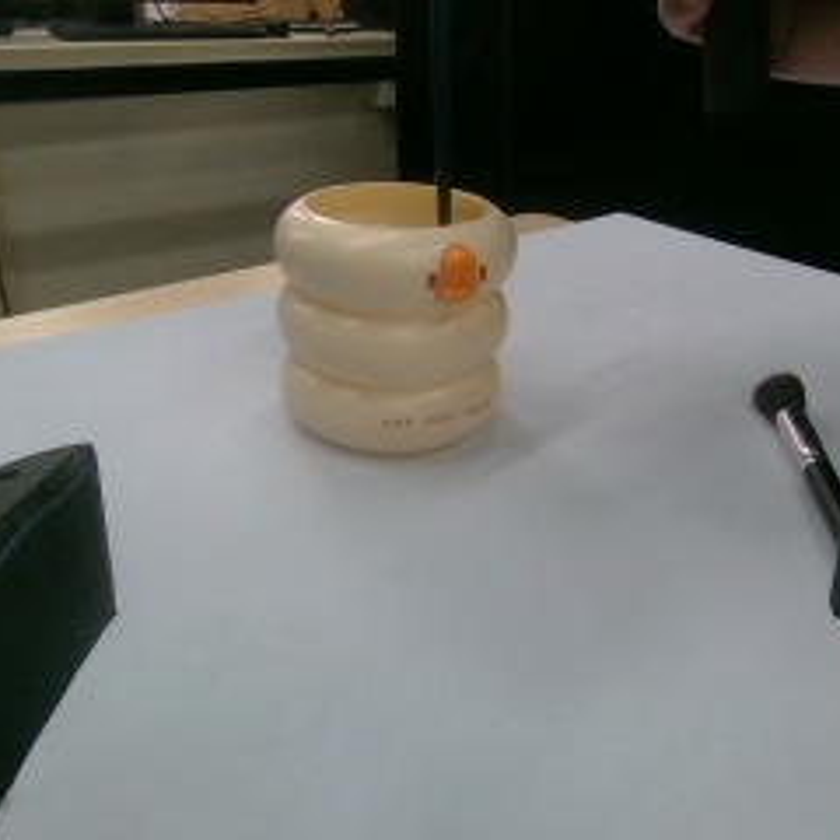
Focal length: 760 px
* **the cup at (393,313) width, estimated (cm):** 9.6
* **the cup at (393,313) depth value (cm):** 29.5
